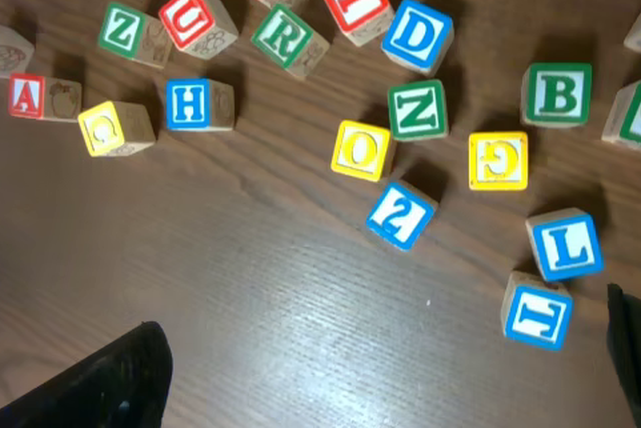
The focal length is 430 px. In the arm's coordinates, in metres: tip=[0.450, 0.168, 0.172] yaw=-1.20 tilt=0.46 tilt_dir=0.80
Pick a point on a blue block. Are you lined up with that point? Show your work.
Blue block: at (401, 214)
Going straight down, the gripper lands at: (432, 238)
Gap right in the picture ≈ -0.015 m
Gap up in the picture ≈ 0.017 m
Picture right, in the arm's axes = (cos(yaw), sin(yaw)) = (cos(-1.20), sin(-1.20)) = (0.362, -0.932)
Picture up, in the arm's axes = (-sin(yaw), cos(yaw)) = (0.932, 0.362)
Move = gap right × picture right + gap up × picture up = -0.015 × (0.362, -0.932) + 0.017 × (0.932, 0.362) = (0.010, 0.020) m
New position = tip + move = (0.450, 0.168) + (0.010, 0.020) = (0.460, 0.188) m
Length of the move = √(0.010² + 0.020²) = 0.022 m
Lined up (within 0.02 m)? 0.022 ≥ 0.02, so no
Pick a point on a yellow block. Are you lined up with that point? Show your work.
Yellow block: at (497, 148)
Going straight down, the gripper lands at: (432, 238)
Gap right in the picture ≈ 0.036 m
Gap up in the picture ≈ 0.052 m
Picture right, in the arm's axes = (cos(yaw), sin(yaw)) = (cos(-1.20), sin(-1.20)) = (0.362, -0.932)
Picture up, in the arm's axes = (-sin(yaw), cos(yaw)) = (0.932, 0.362)
Move = gap right × picture right + gap up × picture up = 0.036 × (0.362, -0.932) + 0.052 × (0.932, 0.362) = (0.061, -0.015) m
New position = tip + move = (0.450, 0.168) + (0.061, -0.015) = (0.511, 0.153) m
Length of the move = √(0.061² + (-0.015)²) = 0.063 m
Lined up (within 0.02 m)? 0.063 ≥ 0.02, so no
